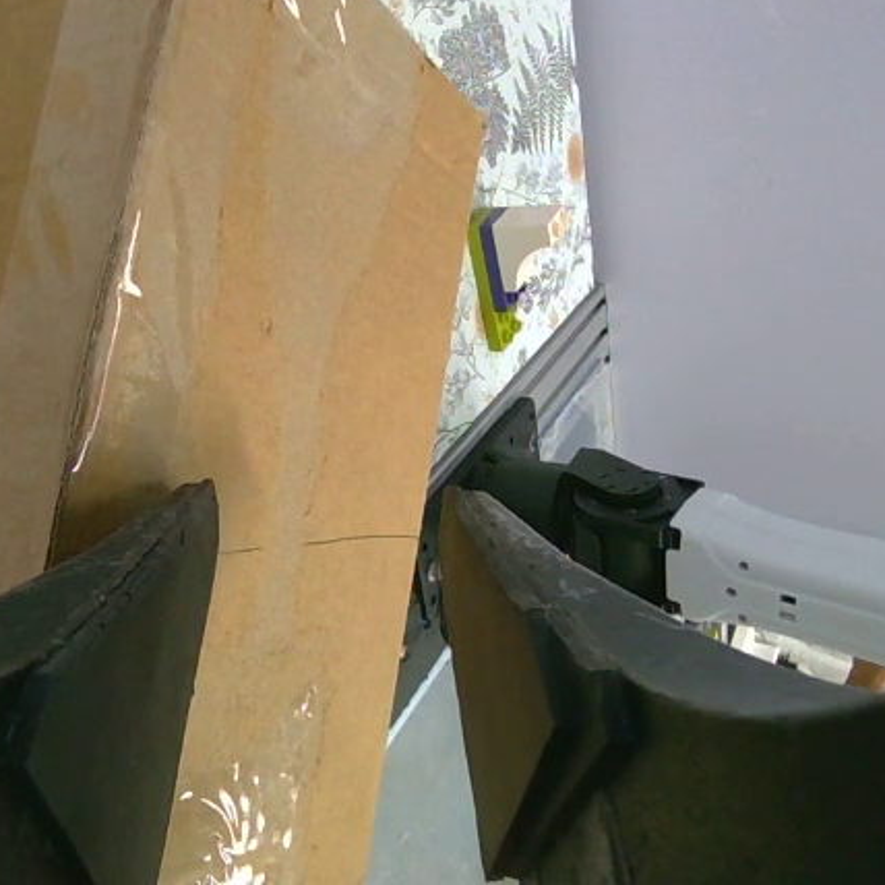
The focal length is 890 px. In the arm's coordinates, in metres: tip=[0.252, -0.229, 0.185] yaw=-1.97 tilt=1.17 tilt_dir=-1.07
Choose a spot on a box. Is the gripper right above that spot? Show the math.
Box: at (71, 253)
Where the gripper would land: (236, 499)
Error right in the image ≈ -0.030 m
Error up in the image ≈ 0.041 m
Image right, in the arm's axes = (cos(yaw), sin(yaw)) = (cos(-1.97), sin(-1.97)) = (-0.389, -0.921)
Image up, in the arm's axes = (-sin(yaw), cos(yaw)) = (0.921, -0.389)
Move = error right · image right + error up · image up = -0.030 · (-0.389, -0.921) + 0.041 · (0.921, -0.389) = (0.049, 0.012) m
New position = tip + move = (0.252, -0.229) + (0.049, 0.012) = (0.301, -0.217) m
Length of the move = √(0.049² + 0.012²) = 0.050 m
Lined up (within 0.02 m)? 0.050 ≥ 0.02, so no
